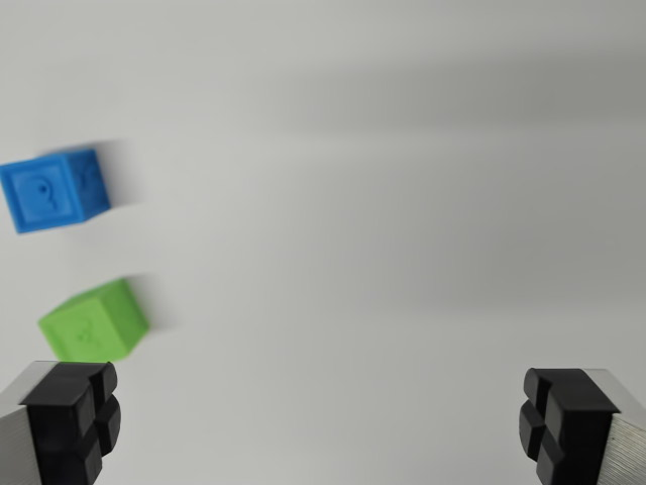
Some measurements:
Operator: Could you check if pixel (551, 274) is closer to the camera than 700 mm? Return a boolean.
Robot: True
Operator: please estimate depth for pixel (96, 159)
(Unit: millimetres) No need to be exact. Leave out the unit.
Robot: 429
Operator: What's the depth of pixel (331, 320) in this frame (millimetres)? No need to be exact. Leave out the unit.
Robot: 467
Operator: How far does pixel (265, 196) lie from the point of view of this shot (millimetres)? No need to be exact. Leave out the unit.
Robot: 439
